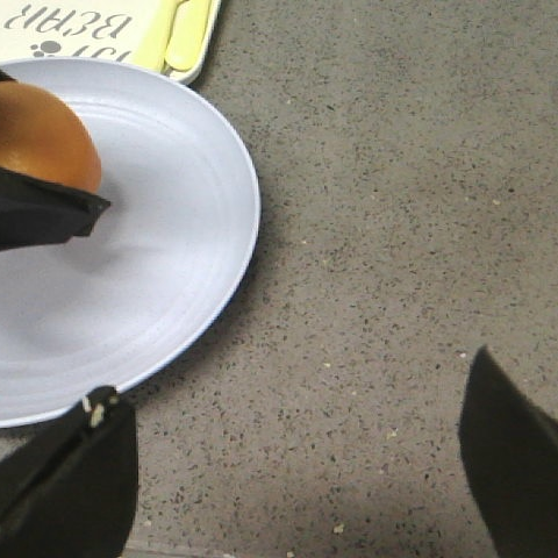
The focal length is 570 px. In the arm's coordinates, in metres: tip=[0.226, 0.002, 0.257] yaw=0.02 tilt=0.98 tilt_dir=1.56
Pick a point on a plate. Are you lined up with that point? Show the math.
Plate: pixel (24, 328)
Where the gripper would land if it went straight down: (284, 550)
Error right in the picture ≈ -0.126 m
Error up in the picture ≈ 0.099 m
Picture right, in the arm's axes = (cos(yaw), sin(yaw)) = (cos(0.02), sin(0.02)) = (1.000, 0.020)
Picture up, in the arm's axes = (-sin(yaw), cos(yaw)) = (-0.020, 1.000)
Move = error right · picture right + error up · picture up = -0.126 · (1.000, 0.020) + 0.099 · (-0.020, 1.000) = (-0.128, 0.096) m
Goal = tip + move = (0.226, 0.002) + (-0.128, 0.096) = (0.098, 0.098) m
Distance to move = √((-0.128)² + 0.096²) = 0.160 m
Lined up (within 0.02 m)? 0.160 ≥ 0.02, so no
